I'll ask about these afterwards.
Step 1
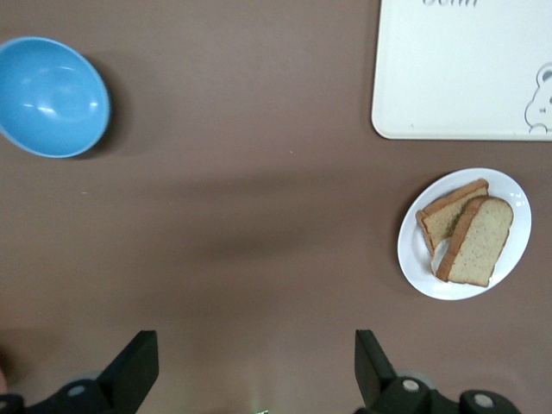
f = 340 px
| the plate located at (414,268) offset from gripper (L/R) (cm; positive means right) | +22.8 |
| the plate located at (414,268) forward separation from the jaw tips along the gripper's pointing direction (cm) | 36.7 |
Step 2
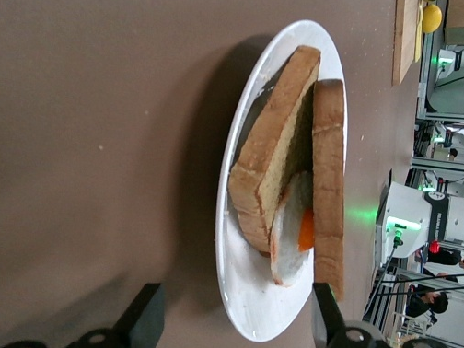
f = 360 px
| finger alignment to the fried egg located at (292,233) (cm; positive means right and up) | (+3.3, +0.6) |
